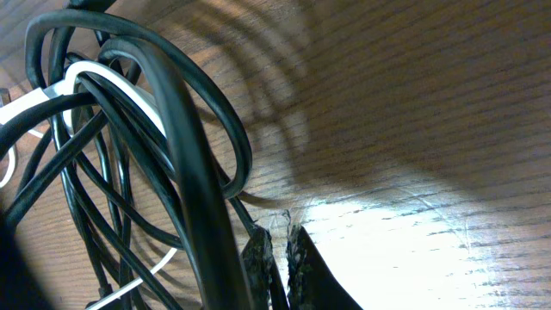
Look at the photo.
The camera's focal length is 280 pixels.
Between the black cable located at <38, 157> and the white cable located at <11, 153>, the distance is 57 millimetres.
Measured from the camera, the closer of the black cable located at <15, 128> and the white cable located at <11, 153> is the black cable.
